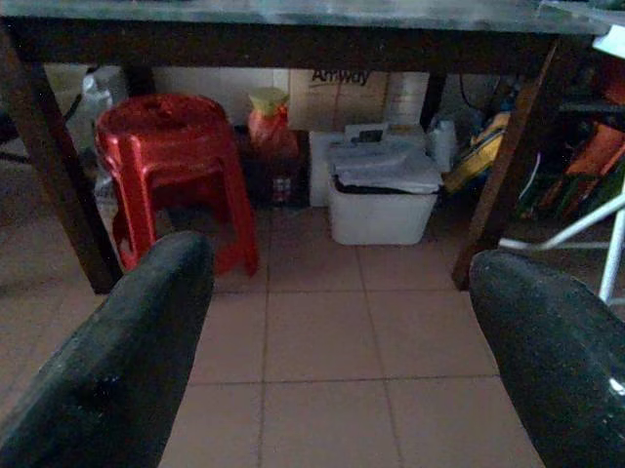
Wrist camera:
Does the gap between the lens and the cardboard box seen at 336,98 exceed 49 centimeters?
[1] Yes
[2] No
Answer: 1
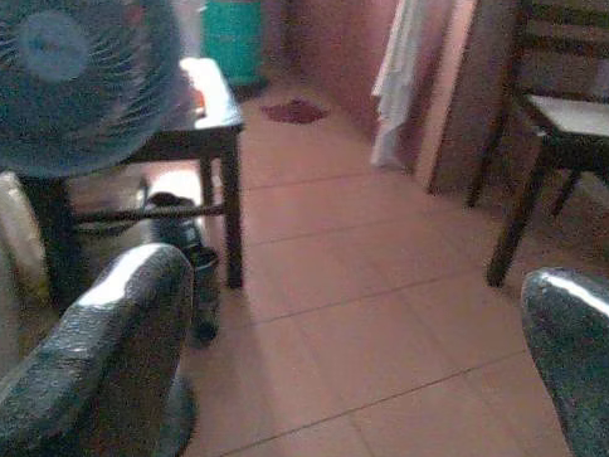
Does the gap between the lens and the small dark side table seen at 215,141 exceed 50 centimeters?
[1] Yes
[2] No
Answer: 1
